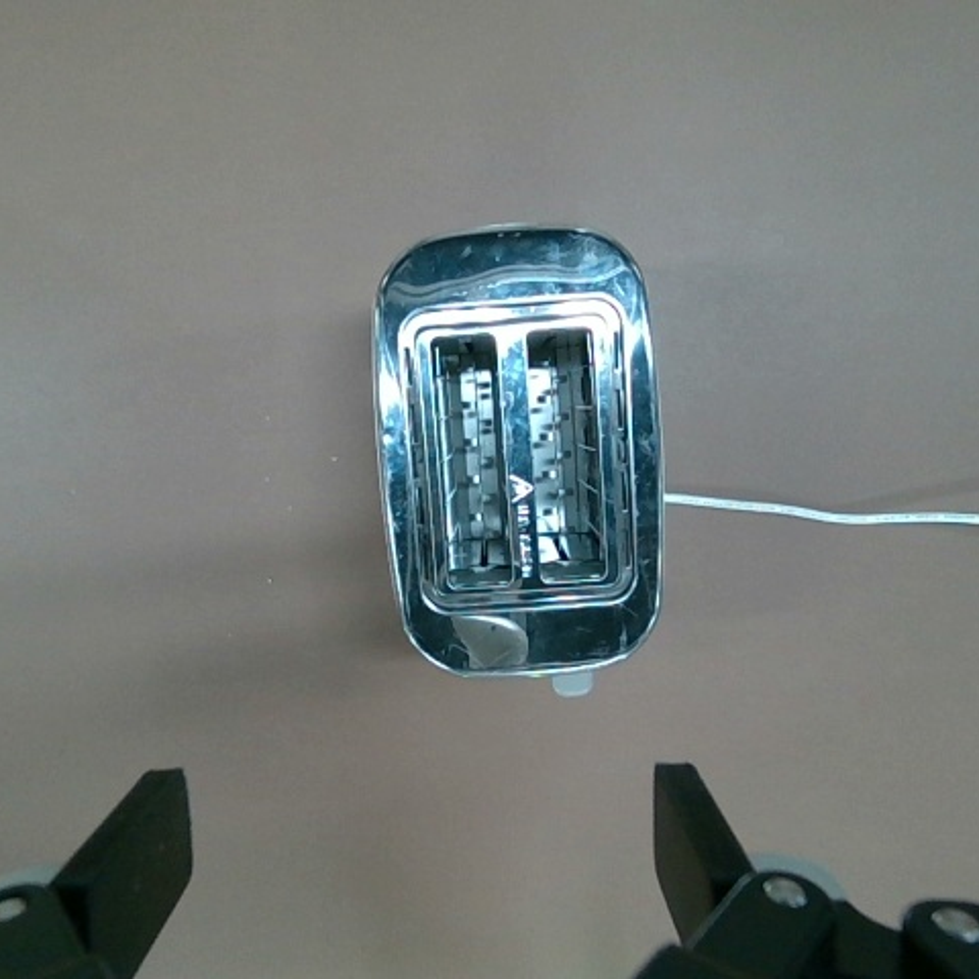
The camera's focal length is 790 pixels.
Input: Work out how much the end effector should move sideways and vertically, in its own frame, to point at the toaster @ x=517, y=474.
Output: 1.5 in to the right / 1.5 in up
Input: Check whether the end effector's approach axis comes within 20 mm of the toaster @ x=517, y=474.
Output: no
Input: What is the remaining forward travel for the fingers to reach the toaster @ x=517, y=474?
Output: 10.9 in
